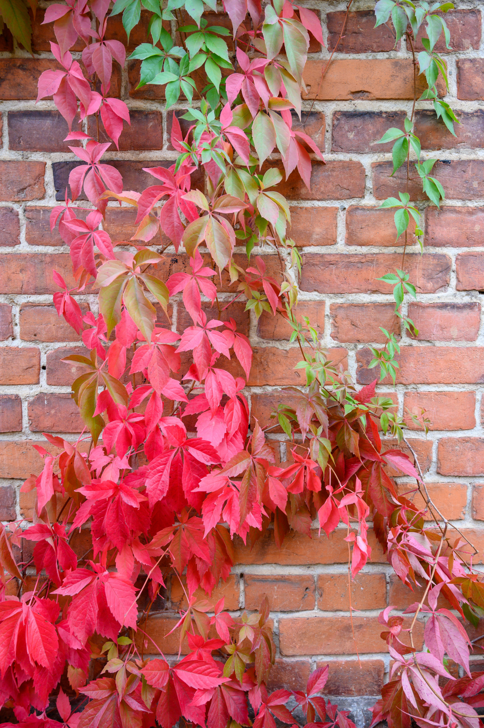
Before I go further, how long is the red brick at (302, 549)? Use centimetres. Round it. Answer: about 24 centimetres
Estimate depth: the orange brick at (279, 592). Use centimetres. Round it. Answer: about 86 centimetres
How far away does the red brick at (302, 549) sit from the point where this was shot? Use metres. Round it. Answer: about 0.86 metres
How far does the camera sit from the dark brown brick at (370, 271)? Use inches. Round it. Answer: about 33 inches
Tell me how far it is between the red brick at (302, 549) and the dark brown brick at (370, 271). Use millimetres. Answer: about 476 millimetres
